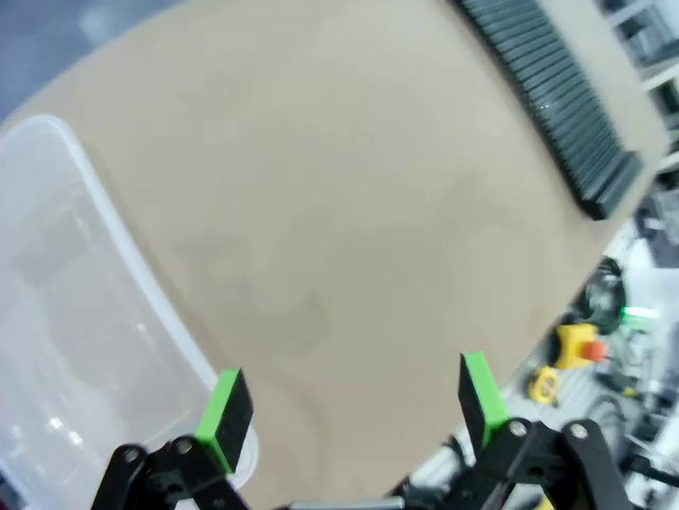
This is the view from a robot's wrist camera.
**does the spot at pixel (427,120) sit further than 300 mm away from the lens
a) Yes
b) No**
a

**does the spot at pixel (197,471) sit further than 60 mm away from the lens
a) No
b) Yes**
b

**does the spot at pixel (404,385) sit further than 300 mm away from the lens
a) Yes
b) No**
a

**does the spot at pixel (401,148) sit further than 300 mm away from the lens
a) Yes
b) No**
a

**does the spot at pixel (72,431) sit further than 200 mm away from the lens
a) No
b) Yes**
b

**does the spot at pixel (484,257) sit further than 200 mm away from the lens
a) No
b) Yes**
b

